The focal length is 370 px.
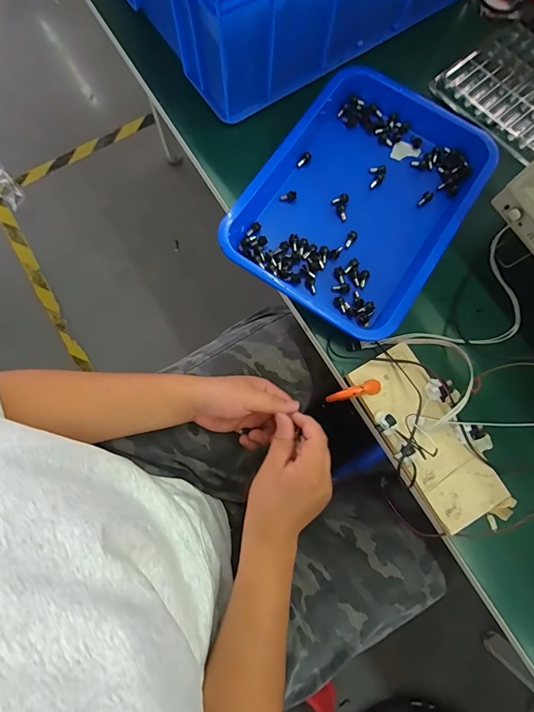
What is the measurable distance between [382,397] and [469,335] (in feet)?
0.466

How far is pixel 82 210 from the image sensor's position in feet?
4.470

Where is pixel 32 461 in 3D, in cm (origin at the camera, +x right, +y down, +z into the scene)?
(-18.2, 8.2, 29.0)

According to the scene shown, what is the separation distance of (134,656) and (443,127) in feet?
2.112

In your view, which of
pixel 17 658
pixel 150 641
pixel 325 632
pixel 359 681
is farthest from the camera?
pixel 359 681

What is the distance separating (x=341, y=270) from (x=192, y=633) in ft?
1.384

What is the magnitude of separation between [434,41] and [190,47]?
1.204ft

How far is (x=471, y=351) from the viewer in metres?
0.450

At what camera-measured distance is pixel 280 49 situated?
44.9cm

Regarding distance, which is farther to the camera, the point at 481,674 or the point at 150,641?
the point at 481,674

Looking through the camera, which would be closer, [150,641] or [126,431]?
[150,641]

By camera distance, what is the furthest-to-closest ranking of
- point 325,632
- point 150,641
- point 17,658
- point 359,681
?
point 359,681, point 325,632, point 150,641, point 17,658

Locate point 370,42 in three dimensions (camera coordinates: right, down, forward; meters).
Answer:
(0.146, -0.442, 0.527)

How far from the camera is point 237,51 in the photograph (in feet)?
1.389

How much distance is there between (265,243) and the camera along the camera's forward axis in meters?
0.466

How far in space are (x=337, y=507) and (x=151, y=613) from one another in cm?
30.6

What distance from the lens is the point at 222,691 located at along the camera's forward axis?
35.3 cm

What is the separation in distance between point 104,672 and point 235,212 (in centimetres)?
42.6

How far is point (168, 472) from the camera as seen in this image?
48.3 centimetres

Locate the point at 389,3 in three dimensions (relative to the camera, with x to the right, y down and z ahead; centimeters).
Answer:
(16.0, -46.1, 48.9)

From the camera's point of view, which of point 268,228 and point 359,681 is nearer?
point 268,228

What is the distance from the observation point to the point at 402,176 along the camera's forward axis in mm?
498

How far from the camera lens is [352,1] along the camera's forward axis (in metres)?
0.454
